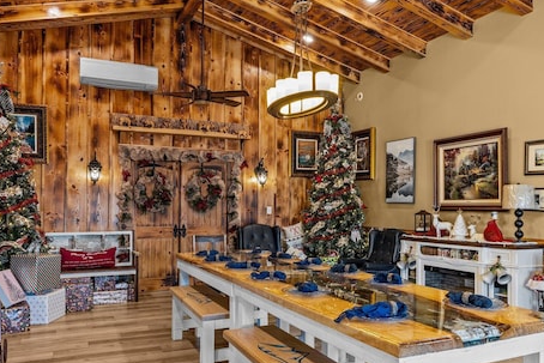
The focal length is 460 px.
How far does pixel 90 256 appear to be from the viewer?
249 inches

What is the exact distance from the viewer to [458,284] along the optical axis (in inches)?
212

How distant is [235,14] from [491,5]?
3.63 m

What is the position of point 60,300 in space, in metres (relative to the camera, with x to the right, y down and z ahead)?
(-2.57, 1.45, 5.59)

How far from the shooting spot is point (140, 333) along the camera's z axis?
4.77 m

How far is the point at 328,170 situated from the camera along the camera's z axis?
7.43 meters

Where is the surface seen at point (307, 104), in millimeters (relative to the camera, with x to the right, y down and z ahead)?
(304, -650, 3902)

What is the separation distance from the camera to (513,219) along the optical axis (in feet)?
17.1

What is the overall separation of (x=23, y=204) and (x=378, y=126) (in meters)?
5.29

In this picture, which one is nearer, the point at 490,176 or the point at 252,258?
the point at 252,258

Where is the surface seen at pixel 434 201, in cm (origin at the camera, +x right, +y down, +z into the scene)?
(229, 29, 633)

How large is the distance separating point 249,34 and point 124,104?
2272 mm

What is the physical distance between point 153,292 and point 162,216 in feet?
3.94

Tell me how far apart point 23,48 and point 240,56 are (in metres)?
3.26

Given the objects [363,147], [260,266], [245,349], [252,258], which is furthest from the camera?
[363,147]

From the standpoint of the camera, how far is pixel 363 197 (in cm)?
791

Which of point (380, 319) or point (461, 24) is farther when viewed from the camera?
point (461, 24)

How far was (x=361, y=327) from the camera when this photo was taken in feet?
5.88

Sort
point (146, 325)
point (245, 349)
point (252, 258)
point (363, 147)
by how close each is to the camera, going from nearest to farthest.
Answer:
1. point (245, 349)
2. point (252, 258)
3. point (146, 325)
4. point (363, 147)

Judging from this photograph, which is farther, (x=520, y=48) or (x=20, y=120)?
(x=20, y=120)

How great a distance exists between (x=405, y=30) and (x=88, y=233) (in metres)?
5.39

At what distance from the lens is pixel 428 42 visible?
652cm

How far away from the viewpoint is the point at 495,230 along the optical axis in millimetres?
4946
